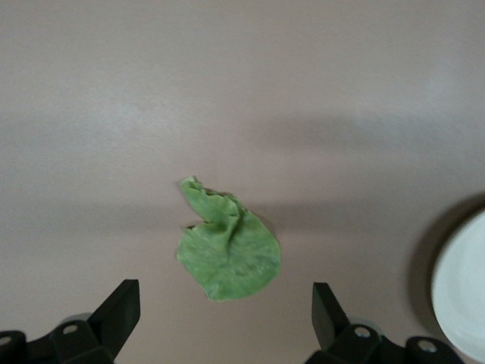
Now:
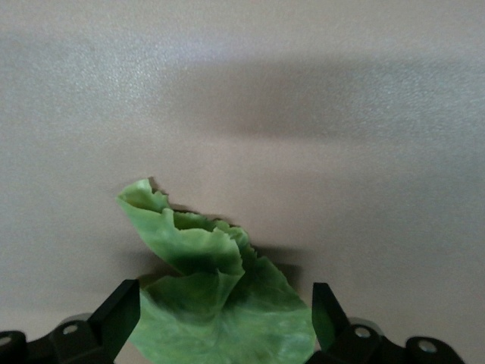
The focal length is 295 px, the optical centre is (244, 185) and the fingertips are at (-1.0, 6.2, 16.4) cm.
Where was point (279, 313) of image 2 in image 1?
[259, 241]
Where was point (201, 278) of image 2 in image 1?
[219, 222]
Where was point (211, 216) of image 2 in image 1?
[223, 192]
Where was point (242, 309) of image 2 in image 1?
[241, 240]
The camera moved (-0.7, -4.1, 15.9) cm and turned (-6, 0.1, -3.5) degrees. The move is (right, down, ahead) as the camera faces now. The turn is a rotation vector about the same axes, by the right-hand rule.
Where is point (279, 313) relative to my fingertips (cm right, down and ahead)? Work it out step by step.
In image 1: (259, 241)
Lens distortion: small
With the camera's turn undone = (259, 241) rotated by (6, -0.1, 3.5) degrees = (256, 210)
Shift in y = 210 - 313 = -103 px
Pixels from centre = 210 - 185 = 25 px
Depth = (focal length × move down - pixels from centre × move ahead) / shift = (295 × (-4.1) - 25 × 15.9) / (-103) = (-1209.5 - 397.5) / (-103) = -1607 / (-103) = 15.6 cm
Right of the camera = (x - centre x) × depth / focal length = (279 - 244) × 15.6 / 295 = 1.9 cm
Down from the camera = (y - centre y) × depth / focal length = (313 - 185) × 15.6 / 295 = 6.8 cm
Offset = (right, down, depth) - fingertips = (1.9, 6.8, 15.6) - (-1.0, 6.2, 16.4) = (2.9, 0.6, -0.8) cm
Between the fingers? maybe
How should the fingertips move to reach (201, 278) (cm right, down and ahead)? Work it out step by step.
In image 1: (219, 222)
Lens distortion: small
With the camera's turn undone = (219, 222) rotated by (6, -0.1, 3.5) degrees = (217, 189)
Shift in y = 189 - 278 = -89 px
Pixels from centre = 189 - 185 = 4 px
Depth = (focal length × move down - pixels from centre × move ahead) / shift = (295 × (-4.1) - 4 × 15.9) / (-89) = (-1209.5 - 63.6) / (-89) = -1273.1 / (-89) = 14.3 cm
Right of the camera = (x - centre x) × depth / focal length = (201 - 244) × 14.3 / 295 = -2.1 cm
Down from the camera = (y - centre y) × depth / focal length = (278 - 185) × 14.3 / 295 = 4.5 cm
Offset = (right, down, depth) - fingertips = (-2.1, 4.5, 14.3) - (-1.0, 6.2, 16.4) = (-1.1, -1.7, -2.1) cm
Between the fingers? no
